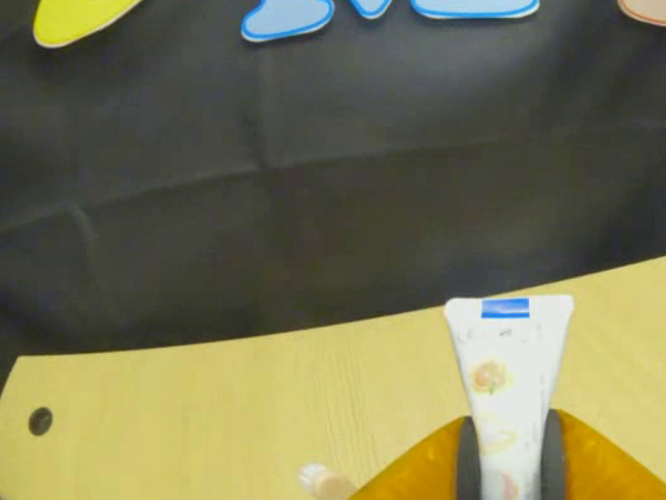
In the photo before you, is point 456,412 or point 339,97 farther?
point 339,97

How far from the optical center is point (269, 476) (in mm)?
292

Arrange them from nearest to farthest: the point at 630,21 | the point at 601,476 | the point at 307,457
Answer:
the point at 601,476, the point at 307,457, the point at 630,21

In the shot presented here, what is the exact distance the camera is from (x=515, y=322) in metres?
0.112

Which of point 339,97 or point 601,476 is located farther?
point 339,97

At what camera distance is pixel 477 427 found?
0.111 meters

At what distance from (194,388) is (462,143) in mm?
476

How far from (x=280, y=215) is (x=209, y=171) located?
127 mm

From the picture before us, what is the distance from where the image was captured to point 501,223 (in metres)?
0.558

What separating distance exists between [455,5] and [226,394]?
0.585 m

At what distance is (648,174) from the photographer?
0.489 metres

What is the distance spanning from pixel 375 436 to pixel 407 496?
0.253 meters

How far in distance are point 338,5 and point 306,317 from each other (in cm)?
52.0

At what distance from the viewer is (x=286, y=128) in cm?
54.8

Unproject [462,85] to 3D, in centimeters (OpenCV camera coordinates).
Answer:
(15.3, -24.9, 48.3)

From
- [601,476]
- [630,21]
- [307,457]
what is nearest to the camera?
[601,476]

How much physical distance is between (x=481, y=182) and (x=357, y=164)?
6.99 inches

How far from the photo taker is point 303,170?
0.568m

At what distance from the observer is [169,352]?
469mm

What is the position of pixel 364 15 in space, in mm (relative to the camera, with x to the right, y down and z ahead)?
(8, -356, 481)

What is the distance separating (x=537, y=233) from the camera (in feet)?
1.816

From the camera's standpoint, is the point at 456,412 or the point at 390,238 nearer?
the point at 456,412

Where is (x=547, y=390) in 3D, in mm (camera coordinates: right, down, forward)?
(62, 51, 106)
